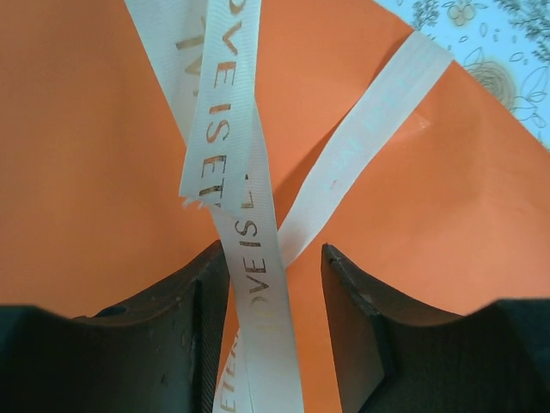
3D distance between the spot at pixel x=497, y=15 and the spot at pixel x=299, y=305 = 8.7 inches
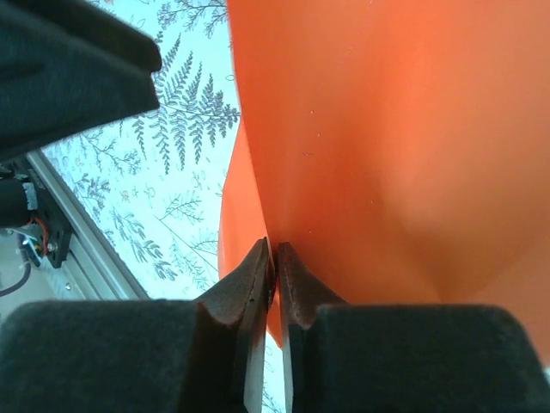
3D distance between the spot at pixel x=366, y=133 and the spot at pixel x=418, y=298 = 3.1 inches
